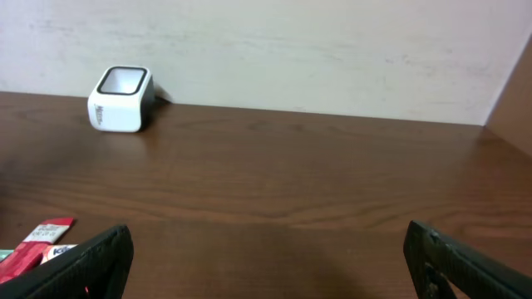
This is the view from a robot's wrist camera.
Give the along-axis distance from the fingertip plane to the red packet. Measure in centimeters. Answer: 10.8 cm
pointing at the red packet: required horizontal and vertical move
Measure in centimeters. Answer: 22.3 cm to the left; 12.5 cm down
